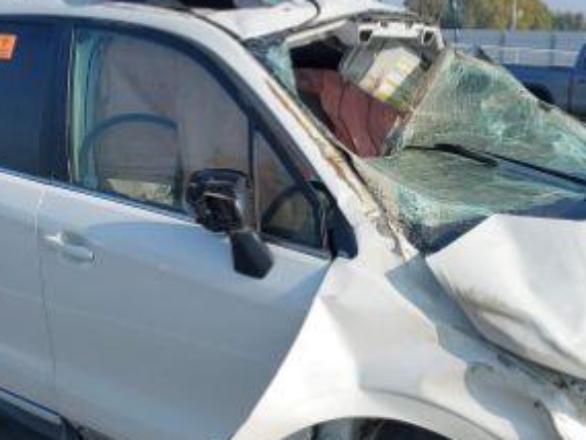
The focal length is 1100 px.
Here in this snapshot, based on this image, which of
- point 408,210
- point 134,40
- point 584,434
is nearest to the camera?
point 584,434

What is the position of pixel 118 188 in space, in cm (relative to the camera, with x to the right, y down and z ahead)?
(-61, -11, 396)

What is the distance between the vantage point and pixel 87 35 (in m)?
4.15

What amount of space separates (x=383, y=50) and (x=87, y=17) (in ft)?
3.90

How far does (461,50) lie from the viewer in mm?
4847

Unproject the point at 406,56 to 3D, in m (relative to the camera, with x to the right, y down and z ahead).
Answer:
(0.48, -0.68, 4.65)

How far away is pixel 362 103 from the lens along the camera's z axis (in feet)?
15.2

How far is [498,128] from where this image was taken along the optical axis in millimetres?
4552

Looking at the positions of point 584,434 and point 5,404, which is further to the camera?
point 5,404

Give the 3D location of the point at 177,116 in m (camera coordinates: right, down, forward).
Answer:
(-0.38, -0.35, 3.82)

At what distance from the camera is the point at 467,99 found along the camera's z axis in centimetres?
461

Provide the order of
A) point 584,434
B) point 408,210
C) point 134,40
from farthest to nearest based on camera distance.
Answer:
1. point 134,40
2. point 408,210
3. point 584,434

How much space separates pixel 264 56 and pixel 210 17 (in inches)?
10.3

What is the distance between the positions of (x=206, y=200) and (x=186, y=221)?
1.45 feet

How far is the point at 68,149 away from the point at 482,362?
1.93 m

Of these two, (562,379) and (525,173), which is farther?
(525,173)

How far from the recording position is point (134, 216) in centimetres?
380

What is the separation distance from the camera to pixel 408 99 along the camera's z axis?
456 centimetres

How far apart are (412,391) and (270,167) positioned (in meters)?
0.93

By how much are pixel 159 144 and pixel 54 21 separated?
776mm

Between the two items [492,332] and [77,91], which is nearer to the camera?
[492,332]

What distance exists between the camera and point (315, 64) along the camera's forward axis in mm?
4573

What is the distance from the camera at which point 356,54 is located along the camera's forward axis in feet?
14.8
